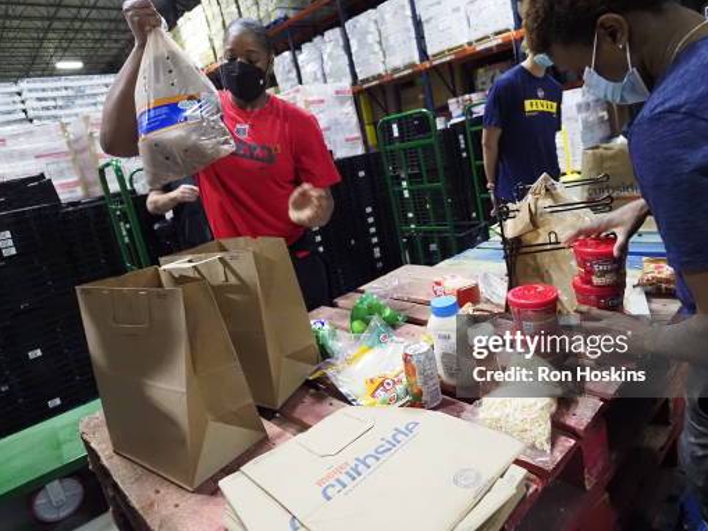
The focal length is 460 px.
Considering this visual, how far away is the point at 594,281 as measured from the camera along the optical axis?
41.0 inches

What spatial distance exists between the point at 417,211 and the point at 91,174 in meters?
3.37

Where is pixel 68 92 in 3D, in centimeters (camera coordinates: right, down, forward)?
(-442, -270, 732)

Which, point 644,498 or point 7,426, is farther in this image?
point 7,426

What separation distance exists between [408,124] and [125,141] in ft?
11.0

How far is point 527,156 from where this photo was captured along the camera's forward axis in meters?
2.95

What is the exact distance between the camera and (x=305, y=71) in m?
6.57

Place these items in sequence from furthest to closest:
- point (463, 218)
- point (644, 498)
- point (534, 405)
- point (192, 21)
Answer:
point (192, 21) → point (463, 218) → point (644, 498) → point (534, 405)

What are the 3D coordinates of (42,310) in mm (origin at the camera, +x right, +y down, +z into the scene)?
(-2290, 328, 3543)

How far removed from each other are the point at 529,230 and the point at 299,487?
0.81 meters

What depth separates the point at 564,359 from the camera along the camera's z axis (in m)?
0.95

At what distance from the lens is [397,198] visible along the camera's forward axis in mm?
4784

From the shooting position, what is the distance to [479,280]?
1.47 m

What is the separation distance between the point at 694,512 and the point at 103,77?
9387 millimetres

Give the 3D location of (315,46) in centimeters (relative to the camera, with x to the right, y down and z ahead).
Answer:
(-54, -305, 633)

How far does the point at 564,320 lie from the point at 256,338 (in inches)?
27.3

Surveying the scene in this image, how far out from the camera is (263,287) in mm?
1081

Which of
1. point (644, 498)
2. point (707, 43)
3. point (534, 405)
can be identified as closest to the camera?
point (707, 43)

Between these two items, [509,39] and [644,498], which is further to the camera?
[509,39]

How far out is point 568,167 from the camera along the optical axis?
13.1 ft

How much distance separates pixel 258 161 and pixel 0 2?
46.5 ft

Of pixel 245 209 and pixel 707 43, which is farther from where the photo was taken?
pixel 245 209

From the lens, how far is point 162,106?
1156mm
